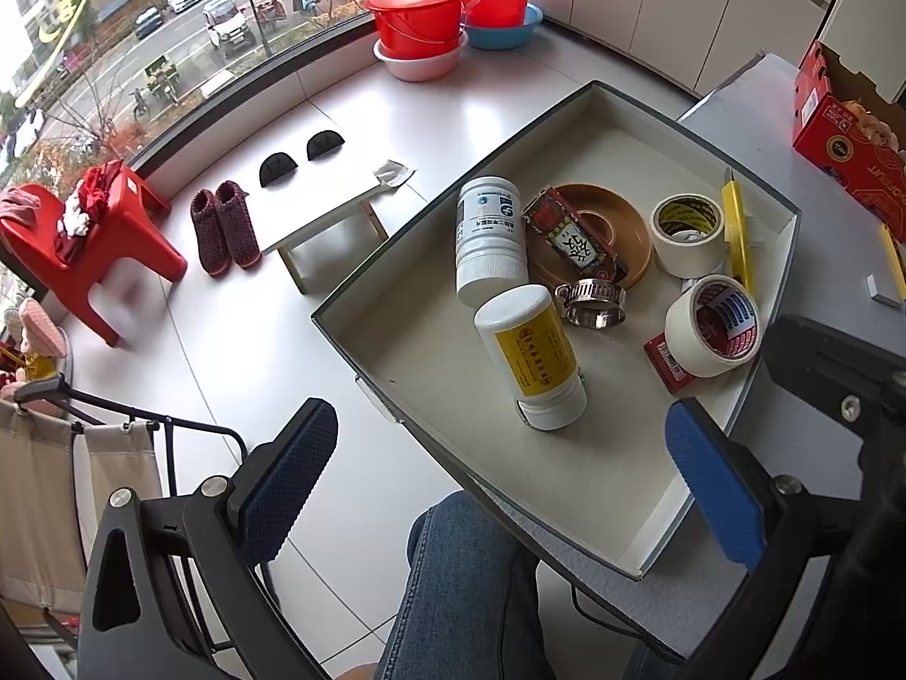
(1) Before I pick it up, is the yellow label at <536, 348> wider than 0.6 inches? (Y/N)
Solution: Y
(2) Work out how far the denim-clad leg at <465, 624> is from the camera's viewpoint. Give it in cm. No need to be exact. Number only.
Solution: 23
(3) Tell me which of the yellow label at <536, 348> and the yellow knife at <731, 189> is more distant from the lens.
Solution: yellow knife
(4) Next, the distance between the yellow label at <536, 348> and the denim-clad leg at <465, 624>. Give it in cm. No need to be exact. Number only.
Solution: 26
